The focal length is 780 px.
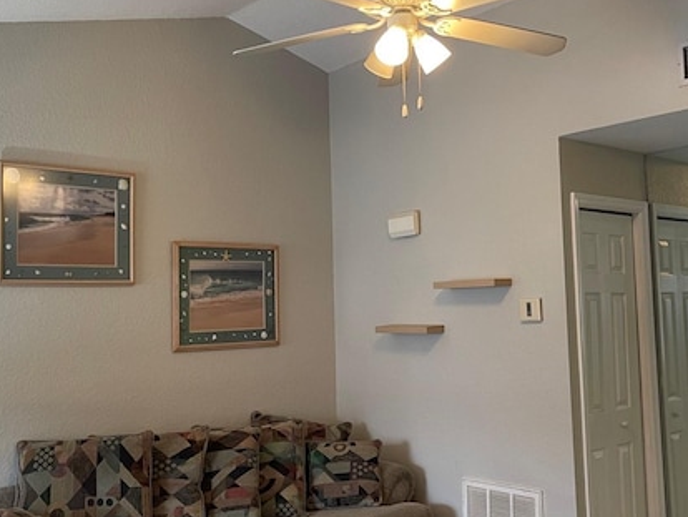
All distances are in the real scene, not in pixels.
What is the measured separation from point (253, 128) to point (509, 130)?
1492 millimetres

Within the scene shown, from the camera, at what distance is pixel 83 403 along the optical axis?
3.78 m

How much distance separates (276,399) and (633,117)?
8.03 ft

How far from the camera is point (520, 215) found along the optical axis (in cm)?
380

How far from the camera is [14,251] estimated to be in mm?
3620

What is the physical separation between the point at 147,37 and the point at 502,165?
6.46 ft

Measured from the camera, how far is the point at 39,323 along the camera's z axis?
368 cm

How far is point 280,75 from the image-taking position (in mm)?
4662

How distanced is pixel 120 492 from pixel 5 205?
141 centimetres

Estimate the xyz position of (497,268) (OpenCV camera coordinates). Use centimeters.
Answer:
(77, 5, 390)

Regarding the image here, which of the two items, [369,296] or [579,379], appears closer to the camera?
[579,379]

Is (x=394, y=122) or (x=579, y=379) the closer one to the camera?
(x=579, y=379)

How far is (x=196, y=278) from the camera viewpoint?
13.9 feet

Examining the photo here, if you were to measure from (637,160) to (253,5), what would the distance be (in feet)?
7.15

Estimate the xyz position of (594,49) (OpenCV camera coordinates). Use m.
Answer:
(1.13, -0.95, 3.53)

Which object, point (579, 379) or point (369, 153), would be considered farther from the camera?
point (369, 153)

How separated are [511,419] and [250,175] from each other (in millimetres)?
1973

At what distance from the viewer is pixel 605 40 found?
3.49 m

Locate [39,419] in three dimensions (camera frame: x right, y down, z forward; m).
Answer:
(-1.42, 0.75, 3.65)

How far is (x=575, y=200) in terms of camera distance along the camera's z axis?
12.1ft

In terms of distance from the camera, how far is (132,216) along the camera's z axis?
3.99 m
